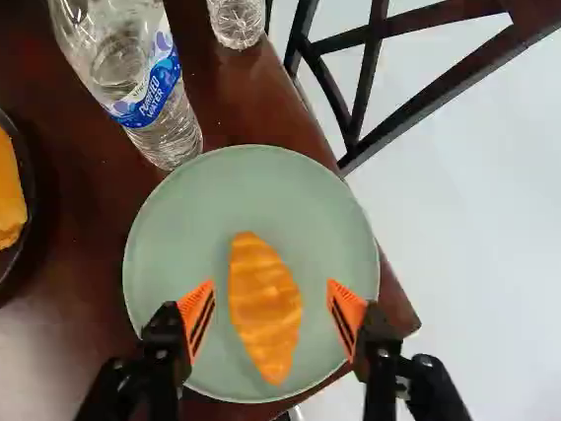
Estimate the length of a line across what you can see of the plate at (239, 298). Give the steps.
Actual size ≈ 25.8 cm
Edge pixels: (203, 393), (297, 153)
Size in the image = √((297 − 203)² + (393 − 153)²) = 258 px
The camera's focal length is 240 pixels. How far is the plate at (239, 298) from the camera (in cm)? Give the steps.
Distance = focal length × actual size / size in the image = 240 × 25.8 / 258 = 24.0 cm
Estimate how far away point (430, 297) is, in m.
1.01
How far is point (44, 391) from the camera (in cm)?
22.2
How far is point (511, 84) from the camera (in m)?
1.15
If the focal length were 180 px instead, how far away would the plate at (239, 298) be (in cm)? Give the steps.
Distance = focal length × actual size / size in the image = 180 × 25.8 / 258 = 18.0 cm
